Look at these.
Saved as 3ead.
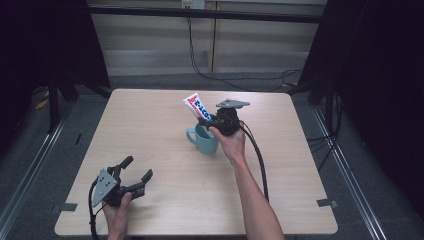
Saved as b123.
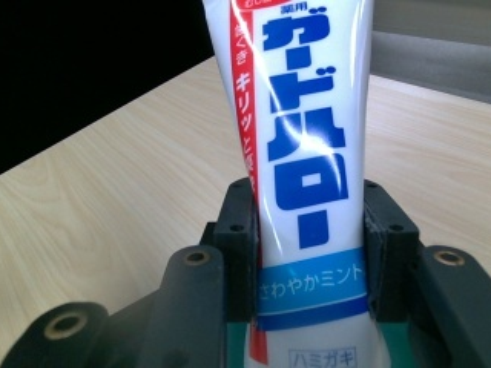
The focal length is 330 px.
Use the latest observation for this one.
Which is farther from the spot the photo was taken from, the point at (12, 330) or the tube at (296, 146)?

the point at (12, 330)

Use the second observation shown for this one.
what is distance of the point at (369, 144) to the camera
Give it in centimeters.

30.4cm

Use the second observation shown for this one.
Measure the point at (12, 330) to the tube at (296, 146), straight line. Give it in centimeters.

27.0cm

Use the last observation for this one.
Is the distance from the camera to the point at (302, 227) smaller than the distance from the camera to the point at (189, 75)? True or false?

true

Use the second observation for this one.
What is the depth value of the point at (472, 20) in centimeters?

110.5cm

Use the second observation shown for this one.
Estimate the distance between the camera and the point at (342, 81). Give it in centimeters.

8.7cm

